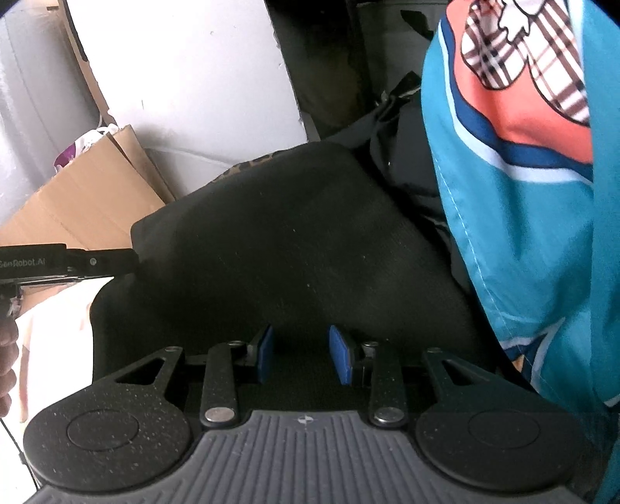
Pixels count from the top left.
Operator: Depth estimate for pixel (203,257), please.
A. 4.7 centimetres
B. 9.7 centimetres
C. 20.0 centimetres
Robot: C.
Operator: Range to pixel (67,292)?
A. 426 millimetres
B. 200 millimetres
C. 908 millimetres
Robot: A.
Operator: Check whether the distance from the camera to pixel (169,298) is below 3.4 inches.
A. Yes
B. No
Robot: B.
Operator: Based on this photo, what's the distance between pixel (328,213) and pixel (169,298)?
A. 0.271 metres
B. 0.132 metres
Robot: B.
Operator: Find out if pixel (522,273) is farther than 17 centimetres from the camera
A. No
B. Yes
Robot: A.
